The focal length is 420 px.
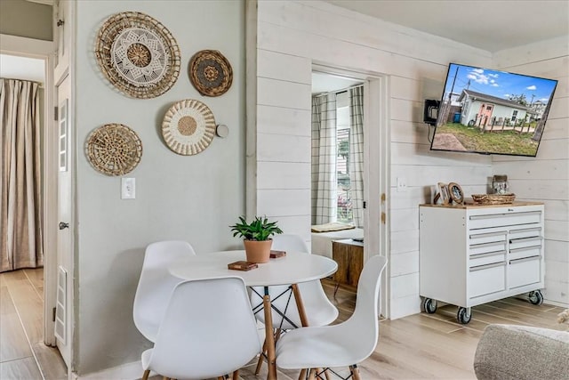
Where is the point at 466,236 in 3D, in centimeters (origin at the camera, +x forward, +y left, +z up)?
(343, -147, -37)

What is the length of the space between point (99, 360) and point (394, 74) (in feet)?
9.99

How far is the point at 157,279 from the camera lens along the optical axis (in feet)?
7.75

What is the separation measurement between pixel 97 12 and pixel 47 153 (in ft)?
3.81

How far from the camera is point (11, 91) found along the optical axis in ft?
19.5

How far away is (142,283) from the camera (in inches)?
90.3

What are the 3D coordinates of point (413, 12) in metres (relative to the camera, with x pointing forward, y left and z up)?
(3.35, -1.02, 1.40)

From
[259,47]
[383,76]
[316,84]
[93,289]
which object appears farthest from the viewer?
[316,84]

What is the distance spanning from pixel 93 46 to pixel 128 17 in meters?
0.27

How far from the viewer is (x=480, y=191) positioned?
4336 millimetres

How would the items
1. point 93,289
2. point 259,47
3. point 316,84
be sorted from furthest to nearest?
point 316,84, point 259,47, point 93,289

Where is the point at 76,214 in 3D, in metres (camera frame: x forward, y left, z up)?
(2.37, 1.16, -0.14)

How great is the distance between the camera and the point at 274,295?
2.50m

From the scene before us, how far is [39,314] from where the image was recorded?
12.5 ft

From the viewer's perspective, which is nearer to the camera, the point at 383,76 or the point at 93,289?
the point at 93,289

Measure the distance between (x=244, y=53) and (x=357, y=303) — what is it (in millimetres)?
1887

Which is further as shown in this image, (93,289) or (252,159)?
(252,159)

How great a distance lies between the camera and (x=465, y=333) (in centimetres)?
325

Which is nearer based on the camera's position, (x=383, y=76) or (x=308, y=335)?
(x=308, y=335)

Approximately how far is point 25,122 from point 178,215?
4.64 meters

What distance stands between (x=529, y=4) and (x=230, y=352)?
3.33 metres

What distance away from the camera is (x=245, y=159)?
293 cm

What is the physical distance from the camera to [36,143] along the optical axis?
20.1 feet
